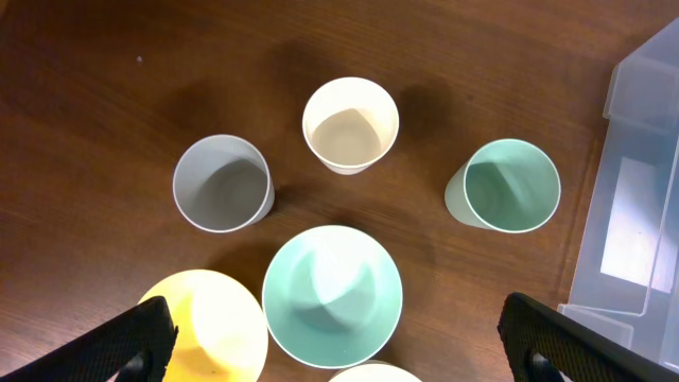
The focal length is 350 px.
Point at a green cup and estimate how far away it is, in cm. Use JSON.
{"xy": [331, 291], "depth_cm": 33.9}
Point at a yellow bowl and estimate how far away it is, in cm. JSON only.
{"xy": [215, 309], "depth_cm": 33.6}
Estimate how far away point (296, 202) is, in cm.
35.4
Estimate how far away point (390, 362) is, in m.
0.333
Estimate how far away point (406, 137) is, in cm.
36.5
